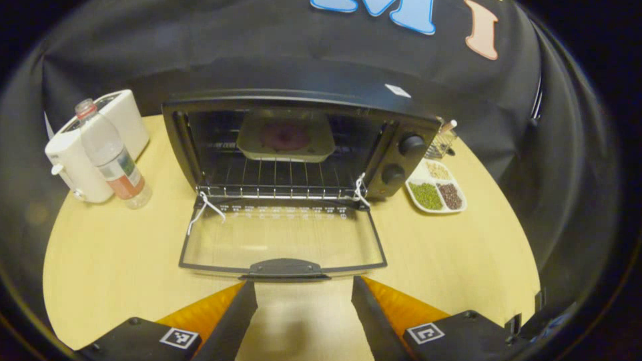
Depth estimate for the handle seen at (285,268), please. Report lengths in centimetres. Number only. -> 24.6
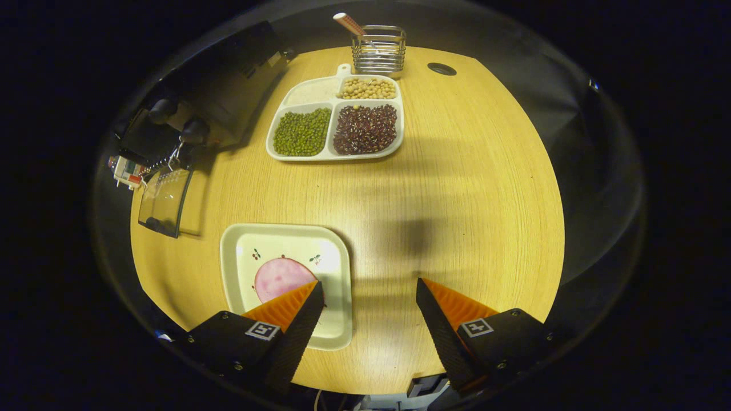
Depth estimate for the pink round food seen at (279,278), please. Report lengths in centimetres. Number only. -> 15.5
